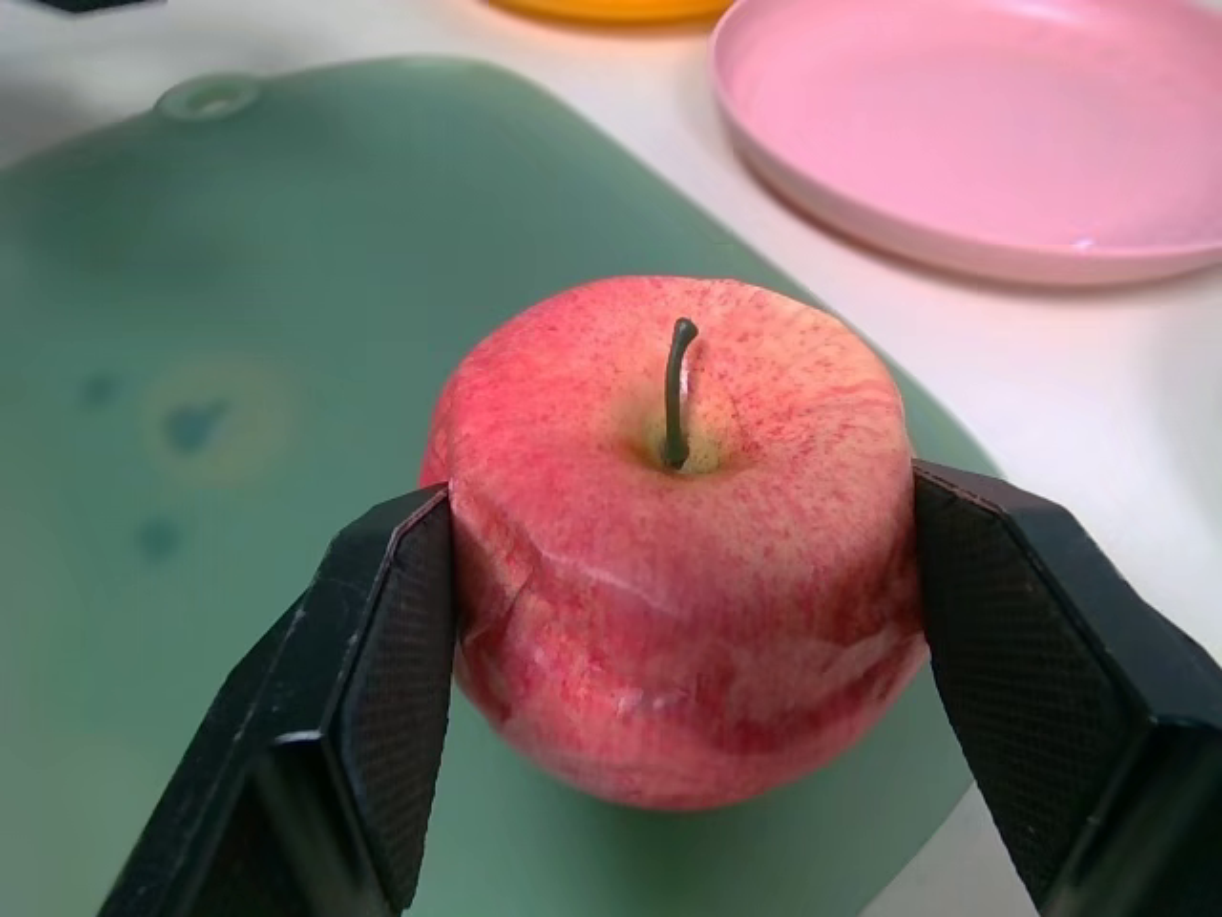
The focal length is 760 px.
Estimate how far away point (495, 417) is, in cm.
9.4
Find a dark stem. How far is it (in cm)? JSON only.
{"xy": [684, 329], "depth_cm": 9.8}
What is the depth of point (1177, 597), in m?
0.158
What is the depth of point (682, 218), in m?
0.240
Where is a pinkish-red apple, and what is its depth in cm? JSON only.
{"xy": [684, 635], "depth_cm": 7.5}
